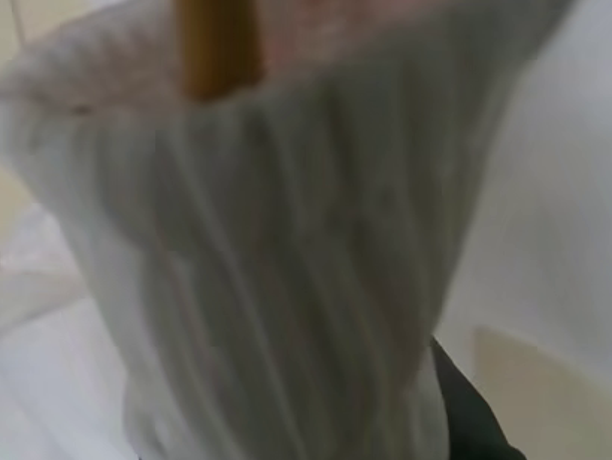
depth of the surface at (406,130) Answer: about 8 centimetres
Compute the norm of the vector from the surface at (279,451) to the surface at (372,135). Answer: about 4 centimetres
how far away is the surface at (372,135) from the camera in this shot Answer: about 8 centimetres
